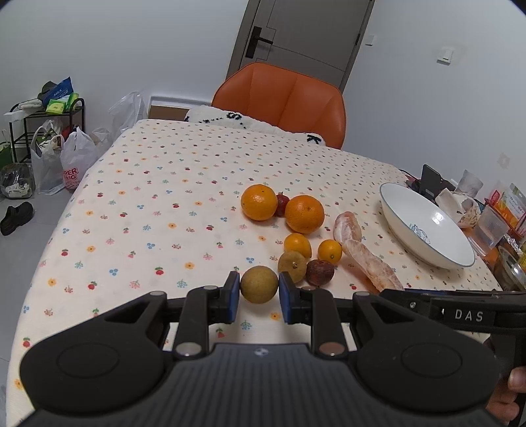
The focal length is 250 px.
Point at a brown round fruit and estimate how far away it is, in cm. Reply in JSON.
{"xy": [293, 263], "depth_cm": 19.9}
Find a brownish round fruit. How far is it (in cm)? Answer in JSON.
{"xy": [320, 272], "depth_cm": 20.3}
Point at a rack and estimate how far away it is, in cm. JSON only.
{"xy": [74, 108], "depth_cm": 112.9}
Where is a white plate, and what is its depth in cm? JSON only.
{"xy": [424, 229], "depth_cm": 36.8}
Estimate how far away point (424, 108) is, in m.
0.982
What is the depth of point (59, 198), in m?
1.141
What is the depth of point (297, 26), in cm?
128.4
